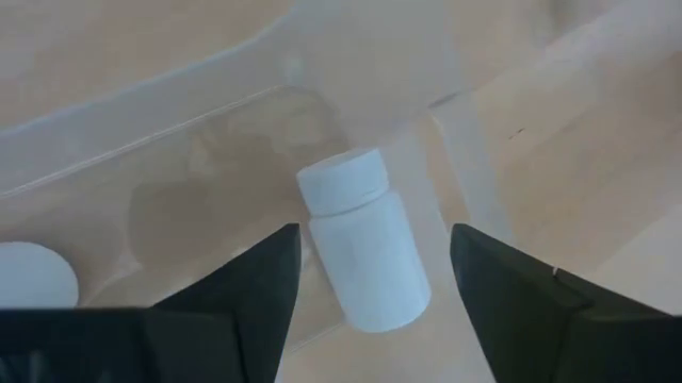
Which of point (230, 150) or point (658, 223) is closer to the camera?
point (230, 150)

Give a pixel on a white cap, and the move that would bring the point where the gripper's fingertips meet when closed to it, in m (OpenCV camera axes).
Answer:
(344, 184), offset (-0.010, -0.020, 0.013)

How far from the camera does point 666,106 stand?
8.31 inches

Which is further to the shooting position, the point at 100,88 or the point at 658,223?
the point at 658,223

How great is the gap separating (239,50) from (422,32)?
9.4cm

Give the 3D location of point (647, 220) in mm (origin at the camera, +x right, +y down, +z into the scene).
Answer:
(197, 21, 219)

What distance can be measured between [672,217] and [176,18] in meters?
0.315

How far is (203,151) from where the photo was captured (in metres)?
0.158

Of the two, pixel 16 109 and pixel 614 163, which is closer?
pixel 16 109

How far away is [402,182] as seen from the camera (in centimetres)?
18.5

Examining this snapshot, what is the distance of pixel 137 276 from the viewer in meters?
0.155

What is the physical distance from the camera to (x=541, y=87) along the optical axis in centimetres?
19.3

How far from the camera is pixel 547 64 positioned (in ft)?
0.627

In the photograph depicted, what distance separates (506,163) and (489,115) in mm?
30

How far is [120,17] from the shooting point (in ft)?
0.477

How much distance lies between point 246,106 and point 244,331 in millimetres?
121

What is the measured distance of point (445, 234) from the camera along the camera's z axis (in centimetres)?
19.5

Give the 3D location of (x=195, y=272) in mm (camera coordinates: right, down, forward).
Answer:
(-70, 40, 162)
